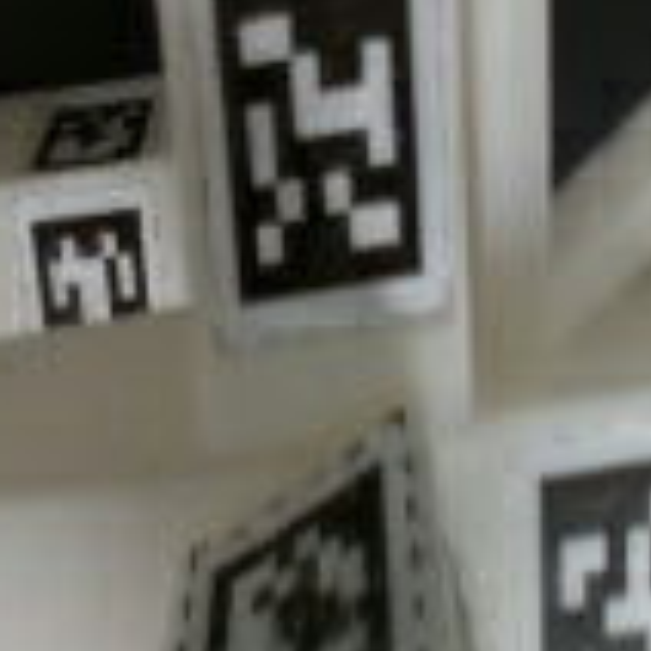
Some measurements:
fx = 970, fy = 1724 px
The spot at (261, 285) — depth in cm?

10.6

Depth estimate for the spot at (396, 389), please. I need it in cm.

10.9

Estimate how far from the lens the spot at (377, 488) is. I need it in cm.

10.0

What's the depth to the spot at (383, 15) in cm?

10.0

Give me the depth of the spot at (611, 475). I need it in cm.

11.1

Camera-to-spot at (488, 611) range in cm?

11.5

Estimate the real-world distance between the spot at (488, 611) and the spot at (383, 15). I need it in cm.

4.2

